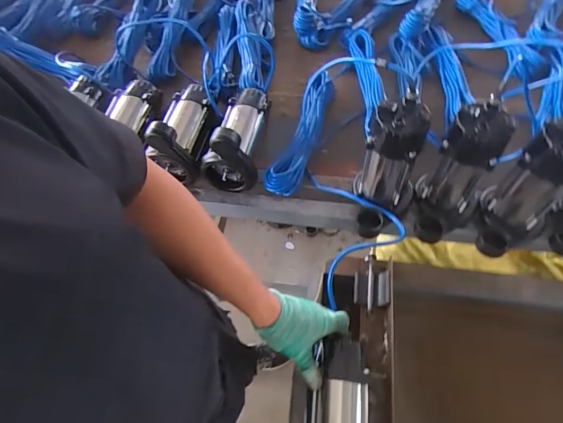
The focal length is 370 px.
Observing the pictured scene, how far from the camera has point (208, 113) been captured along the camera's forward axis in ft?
2.76

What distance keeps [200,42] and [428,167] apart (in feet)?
1.92

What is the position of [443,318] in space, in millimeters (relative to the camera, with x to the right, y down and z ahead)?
(345, 227, 784)

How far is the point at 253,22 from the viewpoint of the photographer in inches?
41.50

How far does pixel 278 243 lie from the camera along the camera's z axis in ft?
5.25

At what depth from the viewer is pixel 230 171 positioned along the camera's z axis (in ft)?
2.55

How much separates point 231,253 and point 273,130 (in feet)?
1.88

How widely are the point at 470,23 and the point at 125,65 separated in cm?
100.3

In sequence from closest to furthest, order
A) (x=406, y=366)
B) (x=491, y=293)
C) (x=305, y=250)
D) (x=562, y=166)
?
(x=562, y=166)
(x=491, y=293)
(x=406, y=366)
(x=305, y=250)

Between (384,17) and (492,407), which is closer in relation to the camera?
(492,407)

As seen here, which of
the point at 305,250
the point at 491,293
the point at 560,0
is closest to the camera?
the point at 491,293

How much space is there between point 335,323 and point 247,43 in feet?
2.29

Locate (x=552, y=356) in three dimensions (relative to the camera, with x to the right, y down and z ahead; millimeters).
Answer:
(500, 267, 680)

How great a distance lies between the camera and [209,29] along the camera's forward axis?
1.13 metres

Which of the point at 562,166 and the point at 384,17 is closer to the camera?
the point at 562,166

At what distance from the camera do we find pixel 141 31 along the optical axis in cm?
105.8

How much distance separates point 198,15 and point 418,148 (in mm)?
872

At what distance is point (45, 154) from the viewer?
0.25 m

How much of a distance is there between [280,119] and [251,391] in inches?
37.19

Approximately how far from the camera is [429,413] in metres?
0.72

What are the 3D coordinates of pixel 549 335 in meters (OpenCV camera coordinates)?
(0.504, 0.233, 0.693)

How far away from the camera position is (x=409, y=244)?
57.52 inches
